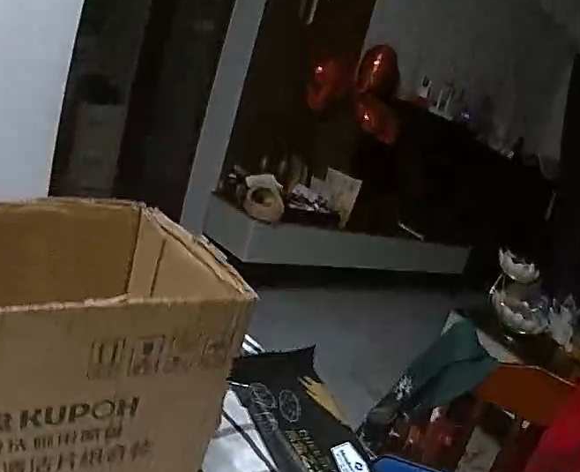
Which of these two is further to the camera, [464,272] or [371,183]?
[464,272]

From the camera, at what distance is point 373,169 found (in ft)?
9.962

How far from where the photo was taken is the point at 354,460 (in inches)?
6.49

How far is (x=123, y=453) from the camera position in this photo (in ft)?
0.901

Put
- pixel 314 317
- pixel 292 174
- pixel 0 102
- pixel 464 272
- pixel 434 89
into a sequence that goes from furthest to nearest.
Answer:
pixel 464 272, pixel 434 89, pixel 292 174, pixel 314 317, pixel 0 102

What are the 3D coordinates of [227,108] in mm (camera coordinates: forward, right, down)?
(2684, -289, -648)

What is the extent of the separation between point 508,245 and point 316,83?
2264mm

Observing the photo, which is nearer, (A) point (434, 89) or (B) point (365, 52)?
(B) point (365, 52)

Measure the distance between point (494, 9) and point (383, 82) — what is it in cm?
131.0

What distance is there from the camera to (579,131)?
13.763ft

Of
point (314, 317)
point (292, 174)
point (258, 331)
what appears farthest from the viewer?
point (292, 174)

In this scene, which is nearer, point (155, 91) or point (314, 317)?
point (314, 317)

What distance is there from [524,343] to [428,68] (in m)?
1.914

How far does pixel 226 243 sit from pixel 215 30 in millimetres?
1198

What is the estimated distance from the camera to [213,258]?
0.326 meters

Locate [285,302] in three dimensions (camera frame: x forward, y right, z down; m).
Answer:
(2.632, -0.024, 0.321)

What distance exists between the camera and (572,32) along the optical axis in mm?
4027

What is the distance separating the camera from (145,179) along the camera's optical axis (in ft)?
10.789

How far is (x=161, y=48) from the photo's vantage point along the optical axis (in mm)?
3217

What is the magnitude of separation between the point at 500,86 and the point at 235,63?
6.965 feet

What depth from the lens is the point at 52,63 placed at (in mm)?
1274

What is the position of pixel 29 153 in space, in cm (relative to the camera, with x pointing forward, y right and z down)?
(132.5, -67.2, -25.3)

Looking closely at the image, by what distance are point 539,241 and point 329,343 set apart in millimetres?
2867
